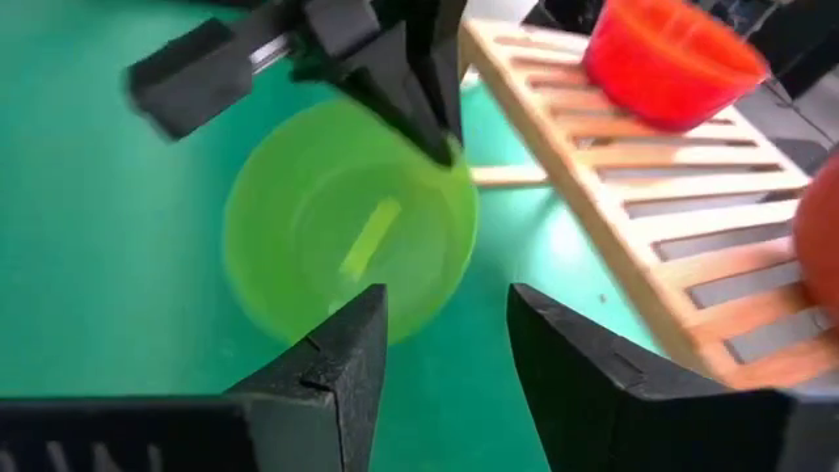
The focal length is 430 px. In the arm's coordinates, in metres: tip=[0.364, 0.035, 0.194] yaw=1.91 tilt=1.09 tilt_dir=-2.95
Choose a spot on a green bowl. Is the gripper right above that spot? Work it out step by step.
Green bowl: pixel (350, 215)
Going straight down, the gripper lands: below the picture
Error right in the picture ≈ -0.025 m
Error up in the picture ≈ 0.088 m
Picture right, in the arm's axes = (cos(yaw), sin(yaw)) = (cos(1.91), sin(1.91)) = (-0.333, 0.943)
Picture up, in the arm's axes = (-sin(yaw), cos(yaw)) = (-0.943, -0.333)
Move = error right · picture right + error up · picture up = -0.025 · (-0.333, 0.943) + 0.088 · (-0.943, -0.333) = (-0.075, -0.053) m
New position = tip + move = (0.364, 0.035) + (-0.075, -0.053) = (0.289, -0.018) m
Length of the move = √((-0.075)² + (-0.053)²) = 0.092 m
Lined up (within 0.02 m)? 0.092 ≥ 0.02, so no
